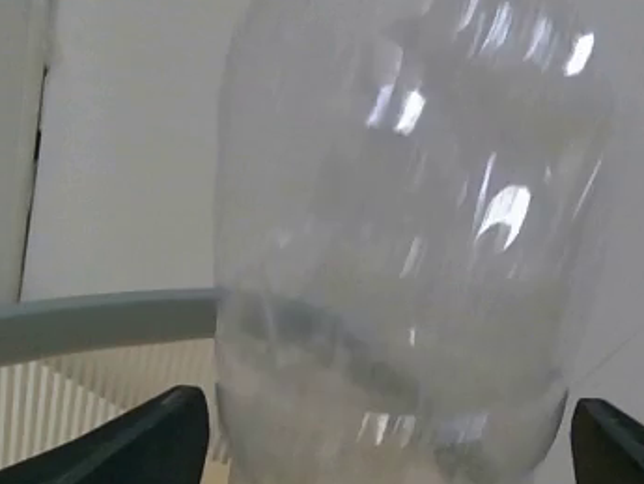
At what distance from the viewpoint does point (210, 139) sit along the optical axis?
0.593m

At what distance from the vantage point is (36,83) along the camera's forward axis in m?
0.638

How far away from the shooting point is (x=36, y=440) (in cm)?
33.8

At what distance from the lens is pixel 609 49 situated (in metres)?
0.442

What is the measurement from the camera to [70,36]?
61.8cm

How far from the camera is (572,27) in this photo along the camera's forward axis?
44.5 centimetres

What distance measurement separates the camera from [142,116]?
61.3 centimetres

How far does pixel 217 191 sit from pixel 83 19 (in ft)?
0.542

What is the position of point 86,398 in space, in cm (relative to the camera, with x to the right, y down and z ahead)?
(-10.7, 7.2, 34.4)

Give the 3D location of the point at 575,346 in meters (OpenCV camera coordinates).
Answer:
(0.181, 0.074, 0.504)

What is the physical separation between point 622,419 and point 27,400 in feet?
0.895

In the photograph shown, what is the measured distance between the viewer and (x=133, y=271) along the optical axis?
67.0 cm

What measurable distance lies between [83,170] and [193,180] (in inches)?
4.29

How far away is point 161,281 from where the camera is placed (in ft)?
2.166

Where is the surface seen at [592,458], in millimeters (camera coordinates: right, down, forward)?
(50, 40, 127)
